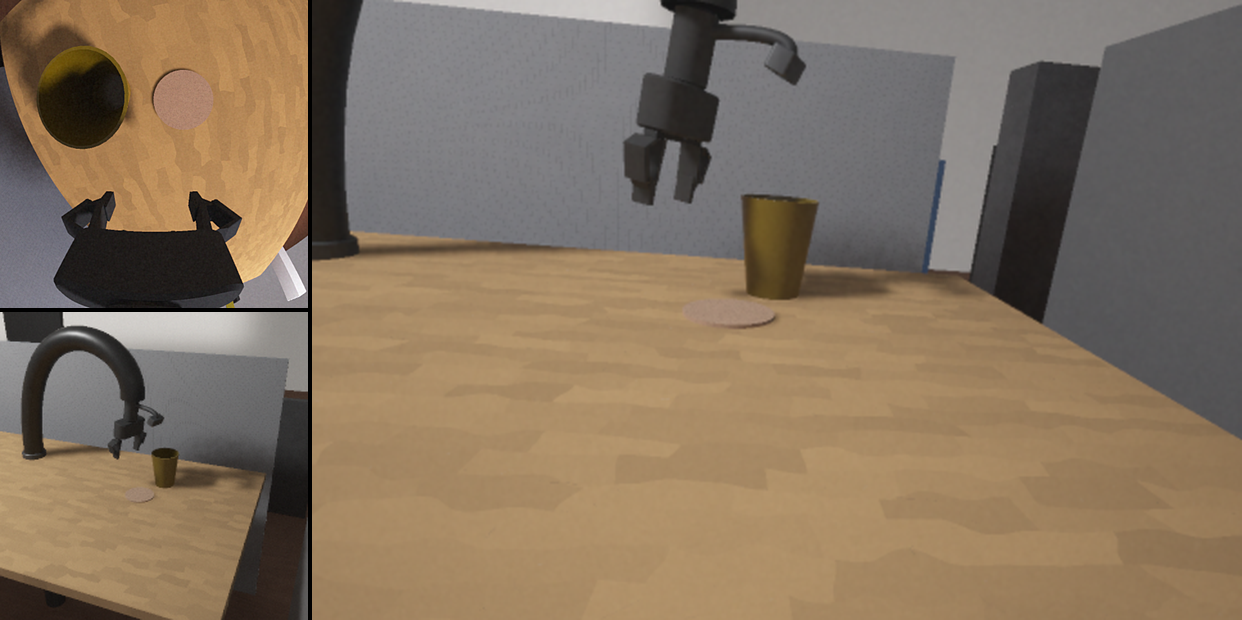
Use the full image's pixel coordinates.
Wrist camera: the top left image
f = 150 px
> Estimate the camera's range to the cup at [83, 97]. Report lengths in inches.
7.1
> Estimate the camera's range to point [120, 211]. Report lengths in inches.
12.2
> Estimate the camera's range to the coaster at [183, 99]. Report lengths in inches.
8.2
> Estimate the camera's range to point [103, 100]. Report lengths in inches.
8.2
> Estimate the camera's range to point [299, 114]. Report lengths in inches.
8.5
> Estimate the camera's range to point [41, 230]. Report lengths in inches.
14.1
